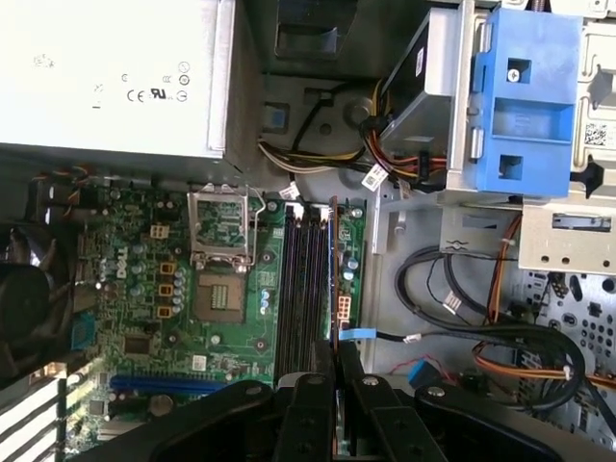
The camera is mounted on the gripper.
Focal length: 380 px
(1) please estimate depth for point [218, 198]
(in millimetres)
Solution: ~296 millimetres
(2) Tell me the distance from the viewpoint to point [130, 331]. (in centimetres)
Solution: ~32.0 centimetres
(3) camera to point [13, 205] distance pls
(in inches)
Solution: ~9.3 inches
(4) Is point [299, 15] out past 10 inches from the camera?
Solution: No
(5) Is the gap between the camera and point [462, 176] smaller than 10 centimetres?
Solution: No
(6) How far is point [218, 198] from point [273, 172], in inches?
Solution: ~2.3 inches
